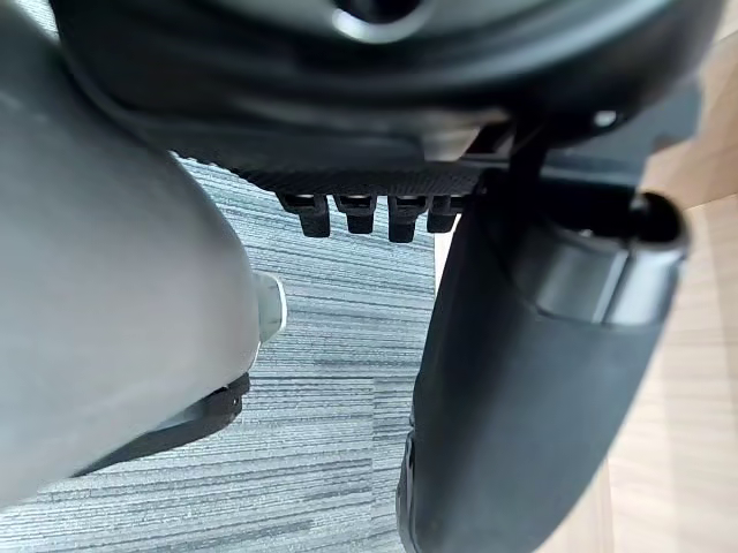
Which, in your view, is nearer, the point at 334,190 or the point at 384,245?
the point at 334,190

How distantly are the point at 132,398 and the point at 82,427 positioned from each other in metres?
0.01

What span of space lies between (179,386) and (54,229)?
0.05m

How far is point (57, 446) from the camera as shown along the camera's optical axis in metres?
0.06

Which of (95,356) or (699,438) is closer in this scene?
(95,356)

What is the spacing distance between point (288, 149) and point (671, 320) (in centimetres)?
74.7

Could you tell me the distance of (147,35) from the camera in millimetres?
41

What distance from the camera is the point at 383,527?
1.723 feet

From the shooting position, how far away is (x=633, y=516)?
23.87 inches

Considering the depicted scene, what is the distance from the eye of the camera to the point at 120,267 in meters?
0.06

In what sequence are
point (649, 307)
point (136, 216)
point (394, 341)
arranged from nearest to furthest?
point (649, 307), point (136, 216), point (394, 341)

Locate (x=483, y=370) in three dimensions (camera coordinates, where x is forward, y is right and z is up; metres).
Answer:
(0.051, 0.015, -0.011)

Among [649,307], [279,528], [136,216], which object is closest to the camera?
[649,307]

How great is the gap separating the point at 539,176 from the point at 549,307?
1.8cm

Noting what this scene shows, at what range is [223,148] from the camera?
0.188 ft

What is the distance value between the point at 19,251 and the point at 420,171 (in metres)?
0.06

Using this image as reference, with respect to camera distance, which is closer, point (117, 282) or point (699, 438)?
point (117, 282)

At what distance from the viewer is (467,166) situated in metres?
0.06

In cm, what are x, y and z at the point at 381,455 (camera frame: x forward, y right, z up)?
(54.0, -0.6, -25.4)

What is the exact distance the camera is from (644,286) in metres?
0.04

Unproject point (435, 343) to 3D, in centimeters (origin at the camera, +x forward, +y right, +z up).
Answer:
(6.2, 0.9, -0.9)

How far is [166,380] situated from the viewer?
0.271 ft

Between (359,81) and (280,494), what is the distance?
535mm
